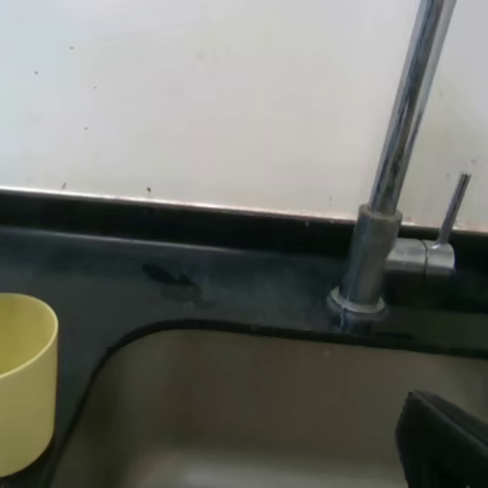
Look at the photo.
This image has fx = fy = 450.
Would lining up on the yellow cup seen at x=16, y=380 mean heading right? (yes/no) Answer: no
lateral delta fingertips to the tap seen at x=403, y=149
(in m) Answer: Estimate: 0.170 m right.
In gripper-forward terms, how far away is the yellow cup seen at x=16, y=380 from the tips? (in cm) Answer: 9.5 cm in the pointing direction.
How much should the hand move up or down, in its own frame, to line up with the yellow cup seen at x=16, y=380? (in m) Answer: Shift 0.089 m down.
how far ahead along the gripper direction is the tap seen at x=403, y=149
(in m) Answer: 0.282 m along the approach axis.
